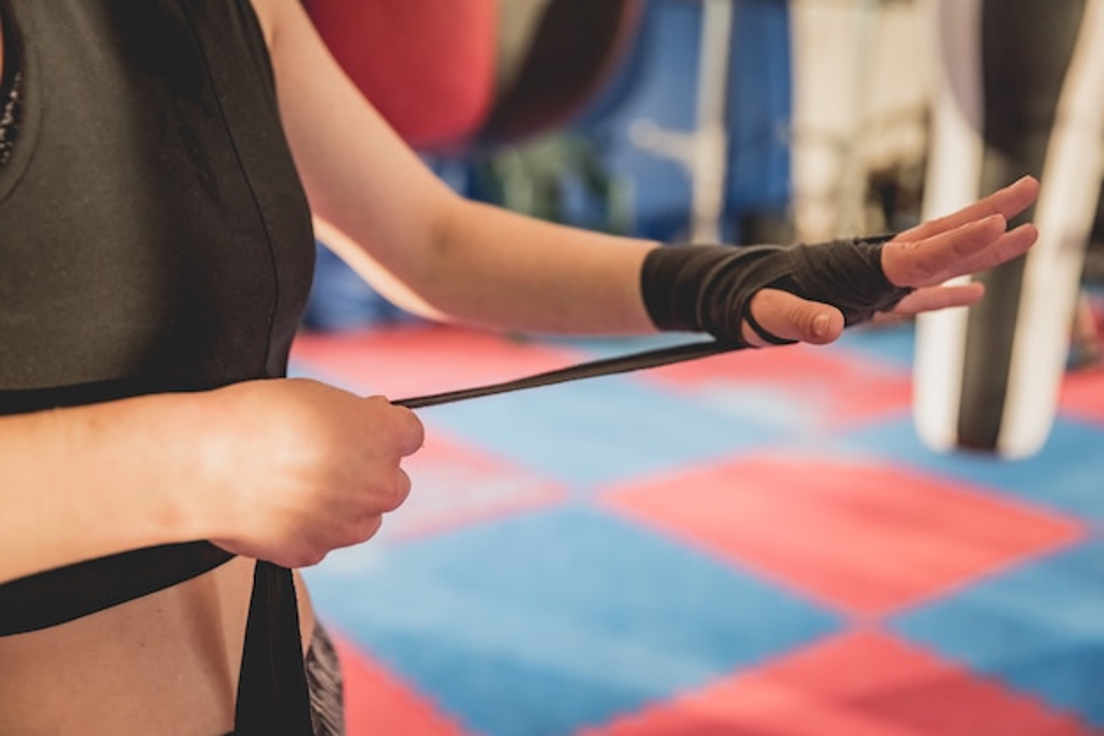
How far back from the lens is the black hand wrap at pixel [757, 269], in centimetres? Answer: 99.9 centimetres
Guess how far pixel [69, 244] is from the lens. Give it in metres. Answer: 0.836 metres
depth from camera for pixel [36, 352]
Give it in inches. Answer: 32.7 inches
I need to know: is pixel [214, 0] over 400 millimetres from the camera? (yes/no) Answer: Yes
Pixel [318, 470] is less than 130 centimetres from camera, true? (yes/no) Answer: Yes
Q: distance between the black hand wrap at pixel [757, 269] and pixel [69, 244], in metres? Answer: 0.403 metres
